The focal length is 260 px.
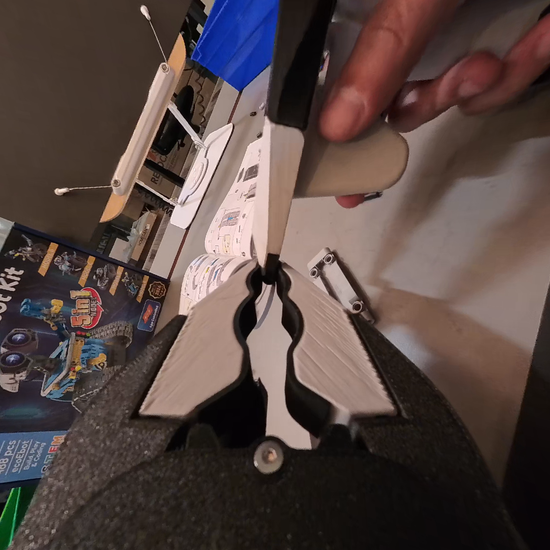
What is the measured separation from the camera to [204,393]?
0.215ft

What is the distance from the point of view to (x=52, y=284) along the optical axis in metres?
0.37

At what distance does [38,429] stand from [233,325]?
1.457ft

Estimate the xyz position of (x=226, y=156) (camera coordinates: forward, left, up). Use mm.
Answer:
(493, 90, 215)

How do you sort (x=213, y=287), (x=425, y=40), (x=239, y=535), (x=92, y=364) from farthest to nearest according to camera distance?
(x=92, y=364) → (x=213, y=287) → (x=425, y=40) → (x=239, y=535)

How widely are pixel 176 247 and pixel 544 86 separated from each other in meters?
0.53

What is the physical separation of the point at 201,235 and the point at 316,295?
1.252ft

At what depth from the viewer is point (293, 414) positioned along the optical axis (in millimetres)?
76

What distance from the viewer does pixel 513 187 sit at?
13.6 cm

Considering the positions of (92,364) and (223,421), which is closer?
(223,421)

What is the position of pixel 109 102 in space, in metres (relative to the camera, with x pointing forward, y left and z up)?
(0.415, 0.255, 0.263)

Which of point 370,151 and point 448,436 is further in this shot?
point 370,151

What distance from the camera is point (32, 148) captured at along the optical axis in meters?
0.40

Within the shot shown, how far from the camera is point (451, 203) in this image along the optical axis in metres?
0.16

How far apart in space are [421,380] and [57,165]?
540mm

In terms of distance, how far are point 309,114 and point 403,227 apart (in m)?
0.11

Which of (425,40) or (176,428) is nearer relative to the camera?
(176,428)

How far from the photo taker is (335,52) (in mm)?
102

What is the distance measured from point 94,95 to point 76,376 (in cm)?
42.4

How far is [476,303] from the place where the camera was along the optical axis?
0.422 ft

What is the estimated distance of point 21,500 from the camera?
32.1 centimetres

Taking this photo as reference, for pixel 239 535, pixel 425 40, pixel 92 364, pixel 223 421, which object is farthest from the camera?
pixel 92 364

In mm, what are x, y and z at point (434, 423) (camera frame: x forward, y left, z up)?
(60, -37, -35)
